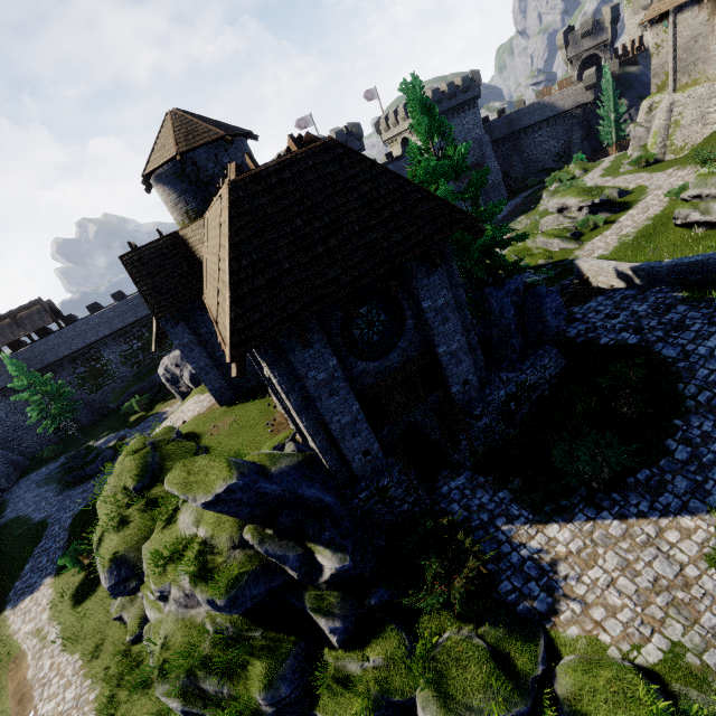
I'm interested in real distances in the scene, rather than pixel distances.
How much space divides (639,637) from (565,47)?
224ft

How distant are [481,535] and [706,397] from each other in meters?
7.43

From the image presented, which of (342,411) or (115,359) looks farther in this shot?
(115,359)

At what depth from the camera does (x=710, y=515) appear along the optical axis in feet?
28.6

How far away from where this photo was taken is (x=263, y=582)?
30.2 ft

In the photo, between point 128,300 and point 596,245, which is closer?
point 596,245

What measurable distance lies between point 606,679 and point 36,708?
785 inches

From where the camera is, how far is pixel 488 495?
11.0 m

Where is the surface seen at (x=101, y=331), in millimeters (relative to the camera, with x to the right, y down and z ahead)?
(-29248, -2995, 40781)

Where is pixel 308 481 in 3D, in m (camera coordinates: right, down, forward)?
(-1.37, 3.41, 9.88)

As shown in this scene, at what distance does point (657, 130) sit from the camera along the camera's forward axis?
30.2 meters

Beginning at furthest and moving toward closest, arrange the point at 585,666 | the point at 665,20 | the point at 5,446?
the point at 5,446 > the point at 665,20 > the point at 585,666

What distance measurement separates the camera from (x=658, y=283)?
14211 mm

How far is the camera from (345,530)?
973 cm

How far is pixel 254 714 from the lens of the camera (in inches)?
335

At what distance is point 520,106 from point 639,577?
221 feet

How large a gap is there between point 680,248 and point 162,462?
2817cm

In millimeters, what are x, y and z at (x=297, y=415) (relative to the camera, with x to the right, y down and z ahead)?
(-1578, 1491, 9266)

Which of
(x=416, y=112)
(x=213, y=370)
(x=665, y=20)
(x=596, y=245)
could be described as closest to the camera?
(x=416, y=112)

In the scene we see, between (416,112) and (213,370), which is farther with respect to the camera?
(213,370)

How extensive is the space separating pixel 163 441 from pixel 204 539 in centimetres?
860

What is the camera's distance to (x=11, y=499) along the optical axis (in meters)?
32.1

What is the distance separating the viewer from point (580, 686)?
23.6ft
